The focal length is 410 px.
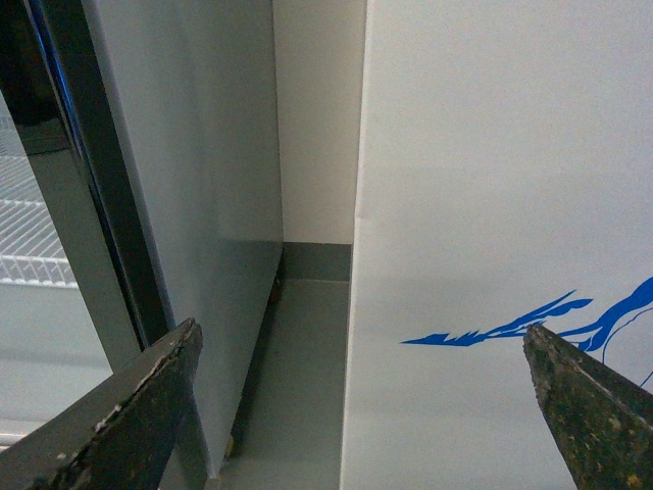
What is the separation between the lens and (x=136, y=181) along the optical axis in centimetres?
27.6

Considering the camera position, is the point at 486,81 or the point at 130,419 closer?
the point at 130,419

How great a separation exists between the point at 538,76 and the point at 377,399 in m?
0.247

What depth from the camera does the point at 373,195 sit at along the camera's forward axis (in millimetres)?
228

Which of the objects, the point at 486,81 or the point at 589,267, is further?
the point at 589,267

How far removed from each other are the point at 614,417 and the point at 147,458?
86 mm

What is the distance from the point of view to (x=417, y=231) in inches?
9.39

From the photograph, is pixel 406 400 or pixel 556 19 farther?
pixel 406 400

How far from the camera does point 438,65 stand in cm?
19.0

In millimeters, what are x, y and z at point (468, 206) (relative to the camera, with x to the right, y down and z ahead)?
(80, -25, 228)

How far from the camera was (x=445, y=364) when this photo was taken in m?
0.297

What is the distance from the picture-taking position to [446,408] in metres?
0.321

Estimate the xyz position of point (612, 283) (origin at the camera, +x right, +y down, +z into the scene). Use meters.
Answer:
(0.179, 0.020, 0.251)

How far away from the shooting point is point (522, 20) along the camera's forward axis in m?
0.178

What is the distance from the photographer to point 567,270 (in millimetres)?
248

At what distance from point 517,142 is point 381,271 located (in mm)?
105

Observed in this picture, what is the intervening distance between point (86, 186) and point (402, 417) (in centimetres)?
28.3

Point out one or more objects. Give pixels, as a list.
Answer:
- tall grey glass-door cabinet (194, 153)
